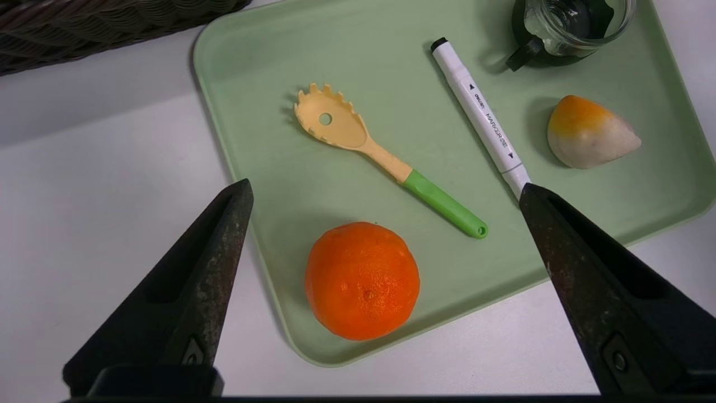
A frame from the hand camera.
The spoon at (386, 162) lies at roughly 26.8 centimetres from the camera.
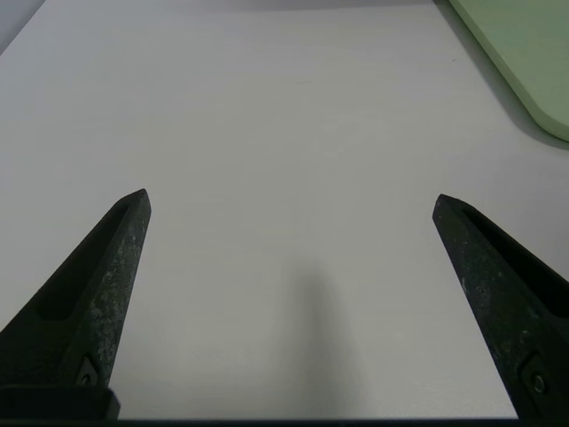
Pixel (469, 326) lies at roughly 17.4 centimetres from the camera.
